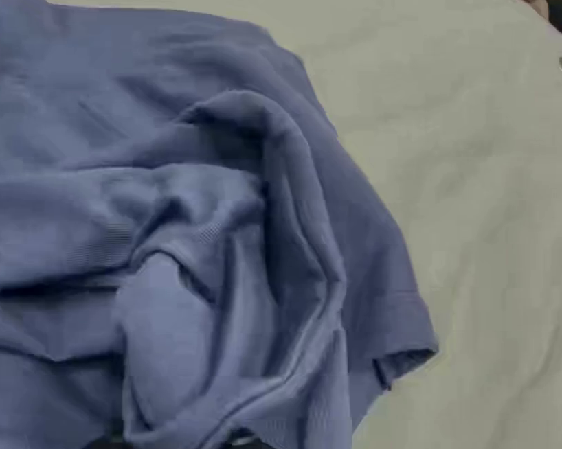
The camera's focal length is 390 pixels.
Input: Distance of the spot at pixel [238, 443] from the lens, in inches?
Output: 3.3 in
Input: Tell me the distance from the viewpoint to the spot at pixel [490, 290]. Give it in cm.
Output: 16.4 cm
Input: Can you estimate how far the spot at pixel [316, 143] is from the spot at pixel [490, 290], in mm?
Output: 103 mm
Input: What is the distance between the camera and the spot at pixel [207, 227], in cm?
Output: 11.5 cm
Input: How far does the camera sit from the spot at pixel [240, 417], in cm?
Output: 8.9 cm
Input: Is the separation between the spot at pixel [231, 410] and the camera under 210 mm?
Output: yes
